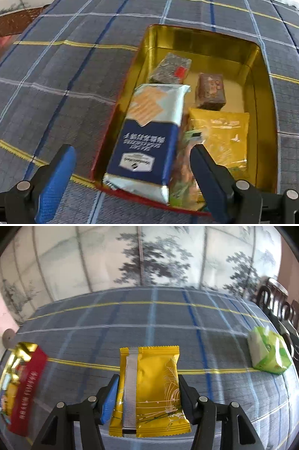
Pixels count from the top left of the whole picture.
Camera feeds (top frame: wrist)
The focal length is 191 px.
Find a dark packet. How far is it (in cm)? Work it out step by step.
Position in the image: (170, 69)
Endpoints: (156, 66), (186, 76)
Size in the image = sqrt((186 - 156)**2 + (76 - 66)**2) = 32 px
Physical size ~ 4.1 cm
Distance from the camera = focal length * physical size / size in the image = 191 * 4.1 / 32 = 24.5 cm
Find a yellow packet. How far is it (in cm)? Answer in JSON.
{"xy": [223, 137], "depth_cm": 16.8}
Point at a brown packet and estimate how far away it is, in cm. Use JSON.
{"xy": [210, 91], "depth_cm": 22.0}
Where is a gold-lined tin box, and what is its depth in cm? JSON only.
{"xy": [263, 109], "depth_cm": 19.6}
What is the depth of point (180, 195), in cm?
14.4
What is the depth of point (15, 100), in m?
0.273
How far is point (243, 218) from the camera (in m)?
0.050
